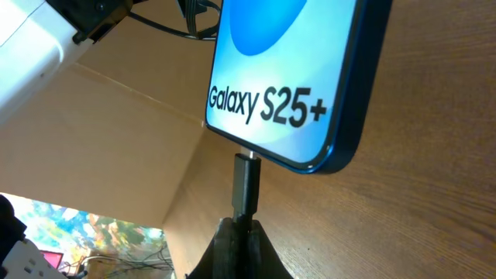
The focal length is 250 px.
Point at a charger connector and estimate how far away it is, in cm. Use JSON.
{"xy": [246, 186], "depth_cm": 8.9}
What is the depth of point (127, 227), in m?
2.08
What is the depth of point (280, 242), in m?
0.38
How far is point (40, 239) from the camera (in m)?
1.85
